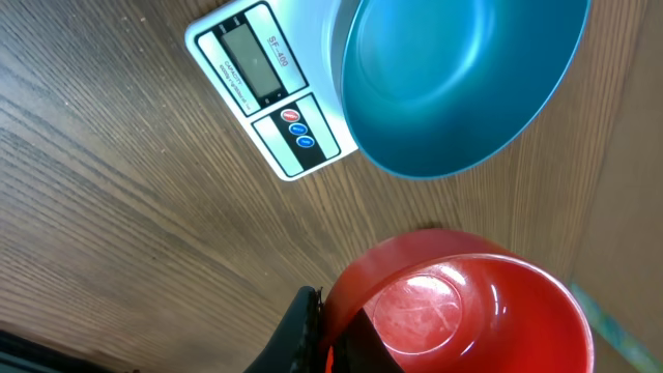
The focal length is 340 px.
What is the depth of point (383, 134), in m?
0.258
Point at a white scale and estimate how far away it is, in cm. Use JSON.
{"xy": [265, 46], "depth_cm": 23.4}
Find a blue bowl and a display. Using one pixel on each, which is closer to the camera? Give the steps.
Blue bowl: pixel (457, 63), depth ≈ 27.1 cm
Display: pixel (240, 42), depth ≈ 23.0 cm
Compare the depths: 23.0 < 27.1
Answer: display
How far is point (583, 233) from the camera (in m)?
0.653
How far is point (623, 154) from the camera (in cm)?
48.7
